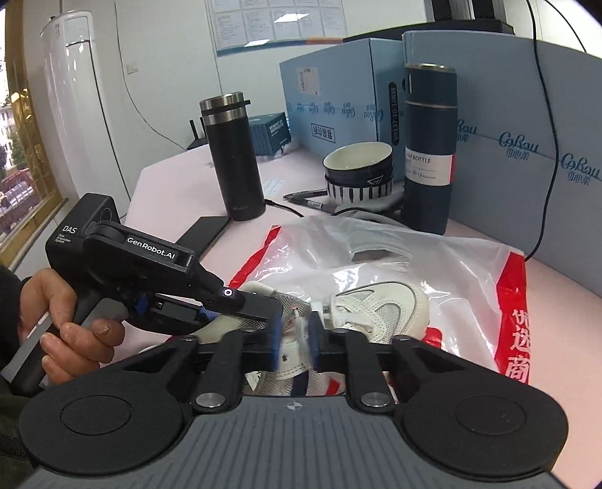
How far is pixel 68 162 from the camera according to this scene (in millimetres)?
1266

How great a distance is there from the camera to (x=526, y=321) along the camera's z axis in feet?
0.632

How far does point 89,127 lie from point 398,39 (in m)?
1.633

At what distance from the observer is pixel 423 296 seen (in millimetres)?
221

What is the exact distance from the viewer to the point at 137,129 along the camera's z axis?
1.714 m

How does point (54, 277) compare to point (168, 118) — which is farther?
point (168, 118)

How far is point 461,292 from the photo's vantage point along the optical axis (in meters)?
0.250

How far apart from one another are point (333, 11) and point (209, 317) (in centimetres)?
277.1

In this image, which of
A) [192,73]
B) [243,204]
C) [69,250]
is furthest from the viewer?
[192,73]

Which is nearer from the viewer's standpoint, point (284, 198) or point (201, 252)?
point (201, 252)

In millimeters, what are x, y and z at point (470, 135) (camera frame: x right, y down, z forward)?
(237, -153, 294)

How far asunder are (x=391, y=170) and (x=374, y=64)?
19.1 centimetres

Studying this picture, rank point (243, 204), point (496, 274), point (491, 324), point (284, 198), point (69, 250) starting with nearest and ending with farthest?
point (69, 250) → point (491, 324) → point (496, 274) → point (243, 204) → point (284, 198)

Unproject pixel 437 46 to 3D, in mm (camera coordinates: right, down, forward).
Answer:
(193, -273, 261)

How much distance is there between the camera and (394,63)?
388 mm

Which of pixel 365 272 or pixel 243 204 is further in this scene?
pixel 243 204

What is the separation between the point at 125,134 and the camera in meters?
1.684

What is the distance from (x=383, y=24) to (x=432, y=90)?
2.873 metres

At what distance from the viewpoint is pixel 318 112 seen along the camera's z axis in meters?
0.645

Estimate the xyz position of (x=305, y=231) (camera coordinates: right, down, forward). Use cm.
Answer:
(1.7, -2.5, 35.2)

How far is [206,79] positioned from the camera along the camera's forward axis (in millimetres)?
1769

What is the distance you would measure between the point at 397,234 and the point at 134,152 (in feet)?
6.880

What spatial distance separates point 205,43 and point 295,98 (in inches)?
61.71
